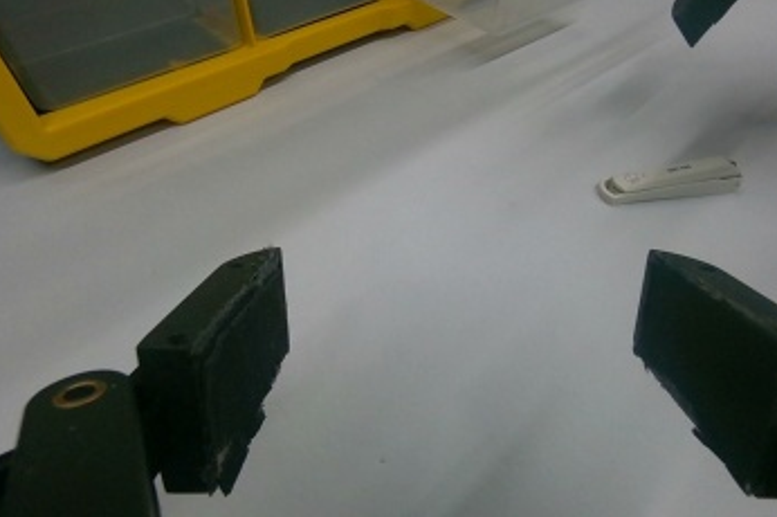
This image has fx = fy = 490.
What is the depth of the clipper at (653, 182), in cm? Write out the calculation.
Real size ≈ 7.2 cm
Opposite edges: (598, 190), (739, 172)
Apparent size = √((739 − 598)² + (190 − 172)²) = 142 px
Depth = focal length × real size ÷ apparent size = 490 × 7.2 ÷ 142 = 24.8 cm
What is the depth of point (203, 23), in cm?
27.7
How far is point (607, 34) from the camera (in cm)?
37.7
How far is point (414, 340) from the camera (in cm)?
18.6
